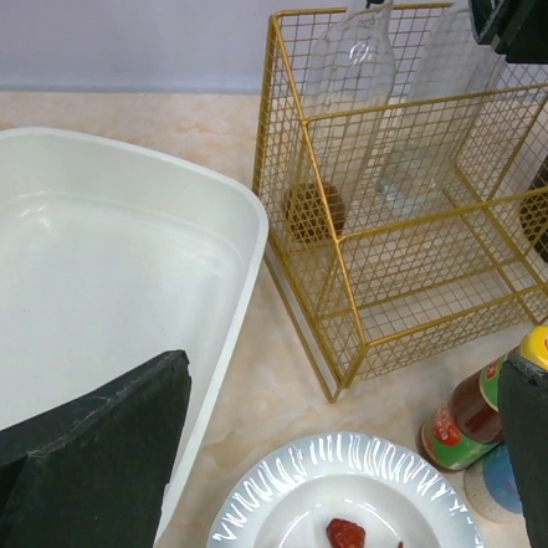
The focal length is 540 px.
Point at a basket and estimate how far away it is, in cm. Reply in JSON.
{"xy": [400, 280], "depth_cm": 57.8}
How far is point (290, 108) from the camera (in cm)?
41.6
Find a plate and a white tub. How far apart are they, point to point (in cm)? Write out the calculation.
Plate: pixel (353, 477), depth: about 42.2 cm
White tub: pixel (63, 264), depth: about 50.4 cm
Offset across the image: about 32.2 cm
Depth offset = 50.4 - 42.2 = 8.2 cm
Total distance = sqrt(offset across the image^2 + depth offset^2) = sqrt(32.2^2 + 8.2^2) = 33.2 cm
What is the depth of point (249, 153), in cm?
64.0
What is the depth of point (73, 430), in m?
0.090
